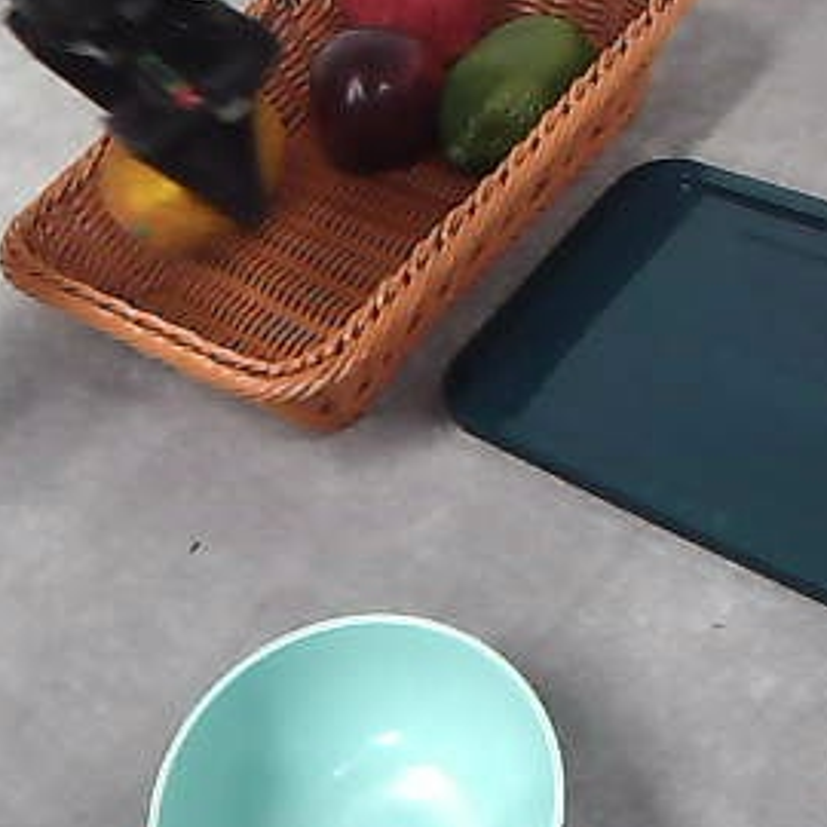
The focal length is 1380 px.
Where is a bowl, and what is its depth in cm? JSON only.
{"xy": [362, 813], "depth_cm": 43.5}
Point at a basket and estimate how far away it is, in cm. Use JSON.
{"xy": [317, 268], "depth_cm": 60.1}
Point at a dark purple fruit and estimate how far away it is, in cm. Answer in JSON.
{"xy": [372, 96], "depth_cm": 58.9}
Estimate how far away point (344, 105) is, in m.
0.59
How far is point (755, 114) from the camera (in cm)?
60.4
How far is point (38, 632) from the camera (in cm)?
52.4
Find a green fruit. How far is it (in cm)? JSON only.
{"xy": [516, 84], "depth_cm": 56.7}
